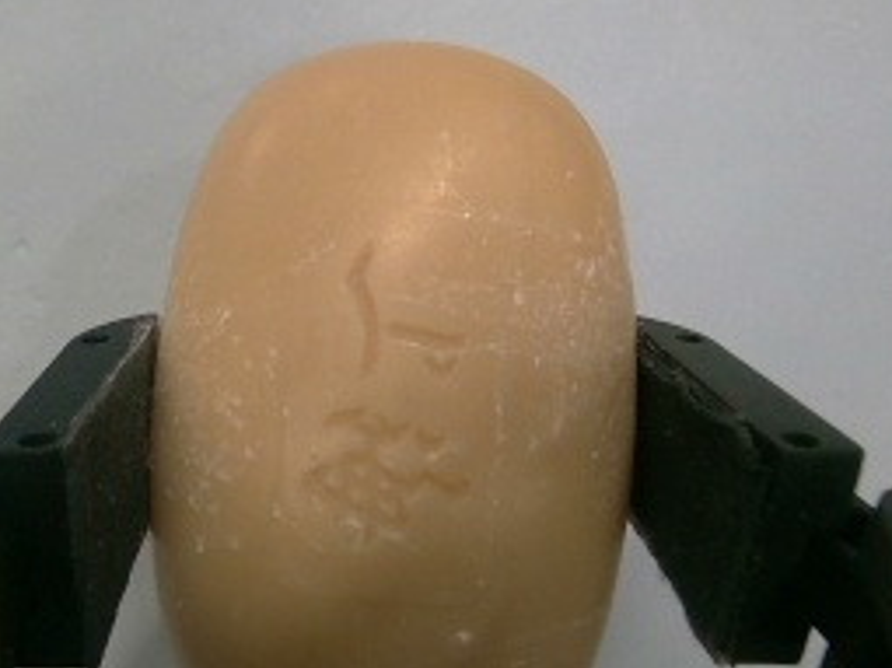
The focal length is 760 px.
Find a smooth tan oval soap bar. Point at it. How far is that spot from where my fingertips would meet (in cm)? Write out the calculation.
Where the fingertips would meet: at (369, 355), depth ~ 10.8 cm
Smooth tan oval soap bar: at (393, 368), depth ~ 8.0 cm
Ahead = object depth - fingertip depth = 8.0 - 10.8 = -2.8 cm
Right of the fingertips ~ 0.1 cm
Down from the fingertips ~ 0.3 cm
Total distance = sqrt(ahead**2 + right**2 + down**2) = sqrt((-2.8)**2 + 0.1**2 + 0.3**2) = 2.8 cm
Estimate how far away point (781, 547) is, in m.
0.07
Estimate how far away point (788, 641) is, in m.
0.08
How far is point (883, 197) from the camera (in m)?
0.14
